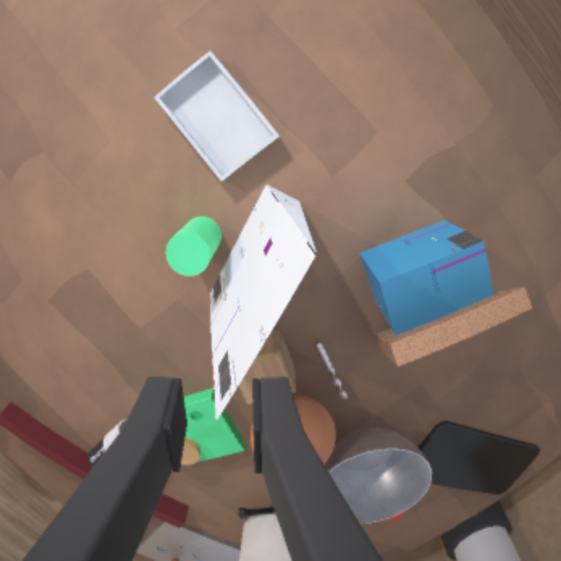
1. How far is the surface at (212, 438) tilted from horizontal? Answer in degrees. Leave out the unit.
0
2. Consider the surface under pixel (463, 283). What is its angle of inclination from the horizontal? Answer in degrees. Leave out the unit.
0
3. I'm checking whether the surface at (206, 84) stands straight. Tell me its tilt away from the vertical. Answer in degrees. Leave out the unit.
90
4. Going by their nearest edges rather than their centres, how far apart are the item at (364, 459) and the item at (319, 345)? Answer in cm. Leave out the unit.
3
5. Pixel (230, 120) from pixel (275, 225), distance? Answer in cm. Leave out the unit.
9
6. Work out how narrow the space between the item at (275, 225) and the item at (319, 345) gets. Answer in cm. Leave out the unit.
6
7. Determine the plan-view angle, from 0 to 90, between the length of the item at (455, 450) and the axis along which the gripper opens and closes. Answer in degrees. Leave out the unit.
24
